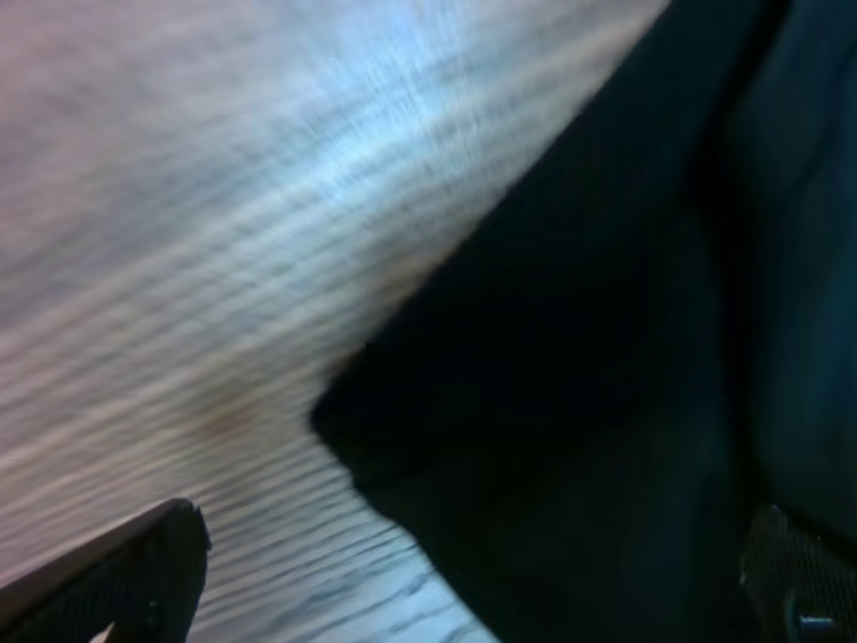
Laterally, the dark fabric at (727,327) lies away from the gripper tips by 5cm right.
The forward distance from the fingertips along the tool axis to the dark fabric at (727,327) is 4cm.
